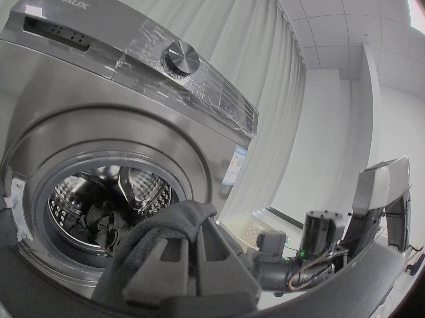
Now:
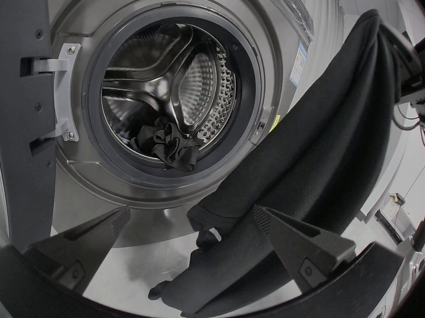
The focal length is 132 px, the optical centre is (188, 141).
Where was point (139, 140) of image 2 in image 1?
[87, 220]
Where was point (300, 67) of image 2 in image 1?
[236, 167]
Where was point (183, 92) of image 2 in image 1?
[134, 173]
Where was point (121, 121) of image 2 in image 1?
[73, 195]
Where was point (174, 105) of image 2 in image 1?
[124, 185]
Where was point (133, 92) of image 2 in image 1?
[85, 174]
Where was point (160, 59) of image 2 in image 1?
hidden
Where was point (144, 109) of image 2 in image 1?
[95, 188]
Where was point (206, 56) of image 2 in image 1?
hidden
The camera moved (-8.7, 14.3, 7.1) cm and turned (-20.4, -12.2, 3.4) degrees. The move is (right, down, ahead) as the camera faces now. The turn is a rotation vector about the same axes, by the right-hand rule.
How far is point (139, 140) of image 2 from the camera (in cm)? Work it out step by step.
In image 1: (87, 220)
Lens distortion: too large to triangulate
Estimated depth ≈ 40.7 cm
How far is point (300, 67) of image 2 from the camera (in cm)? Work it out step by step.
In image 1: (236, 167)
Lens distortion: too large to triangulate
Estimated depth ≈ 26.1 cm
